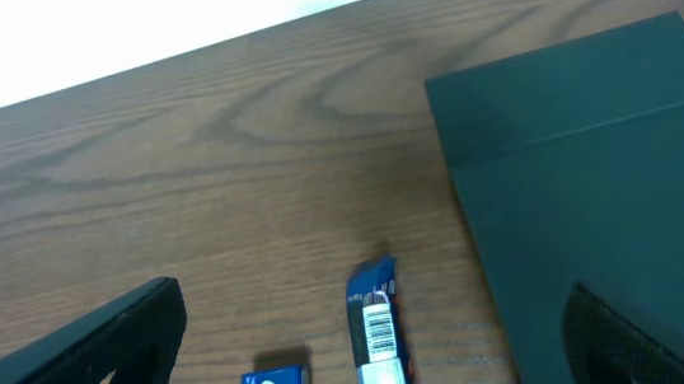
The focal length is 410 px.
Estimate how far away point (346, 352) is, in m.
0.26
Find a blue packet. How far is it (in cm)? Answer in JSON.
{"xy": [373, 314], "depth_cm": 24.3}
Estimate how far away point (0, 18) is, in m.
0.38
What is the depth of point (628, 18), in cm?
32.2
